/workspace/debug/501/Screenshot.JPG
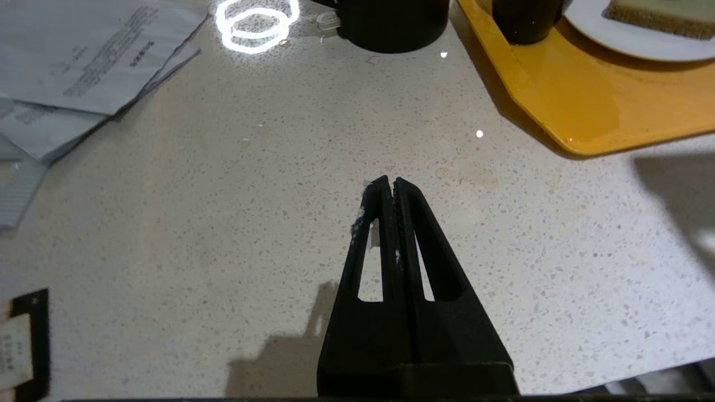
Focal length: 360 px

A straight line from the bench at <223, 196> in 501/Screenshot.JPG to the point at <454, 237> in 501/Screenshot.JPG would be 211 mm long.
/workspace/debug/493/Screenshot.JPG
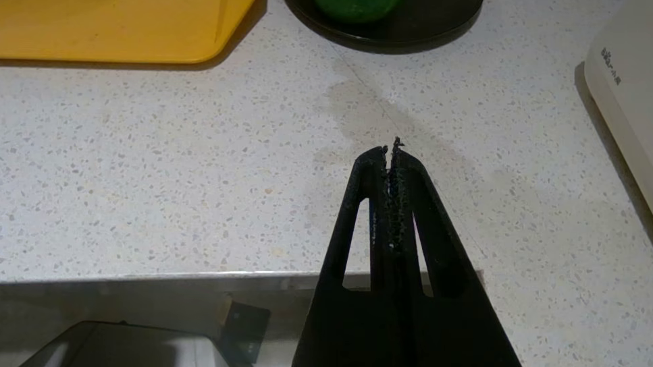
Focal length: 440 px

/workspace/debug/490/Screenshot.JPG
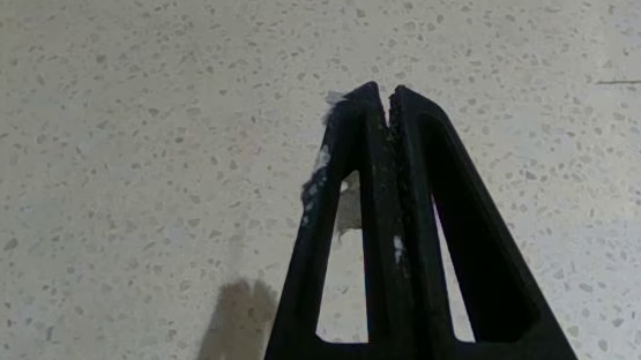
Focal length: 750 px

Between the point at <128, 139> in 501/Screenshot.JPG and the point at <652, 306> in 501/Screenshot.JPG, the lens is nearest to the point at <652, 306> in 501/Screenshot.JPG.
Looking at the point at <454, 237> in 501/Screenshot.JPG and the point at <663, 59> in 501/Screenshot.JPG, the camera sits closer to the point at <454, 237> in 501/Screenshot.JPG.
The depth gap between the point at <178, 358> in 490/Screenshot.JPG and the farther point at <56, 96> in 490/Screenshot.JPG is 45 mm.
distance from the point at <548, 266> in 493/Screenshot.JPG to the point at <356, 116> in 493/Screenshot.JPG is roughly 176 mm
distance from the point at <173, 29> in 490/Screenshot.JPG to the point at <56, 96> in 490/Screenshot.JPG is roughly 57 mm
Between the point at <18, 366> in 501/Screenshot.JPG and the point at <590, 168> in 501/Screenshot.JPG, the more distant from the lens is the point at <590, 168> in 501/Screenshot.JPG.
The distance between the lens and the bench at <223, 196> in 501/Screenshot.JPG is 332 mm.
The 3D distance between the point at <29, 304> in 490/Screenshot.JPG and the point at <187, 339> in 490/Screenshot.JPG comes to 60 mm.
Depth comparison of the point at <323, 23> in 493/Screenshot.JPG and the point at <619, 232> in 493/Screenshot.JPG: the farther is the point at <323, 23> in 493/Screenshot.JPG.
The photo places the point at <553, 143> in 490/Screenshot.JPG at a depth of 295 mm.
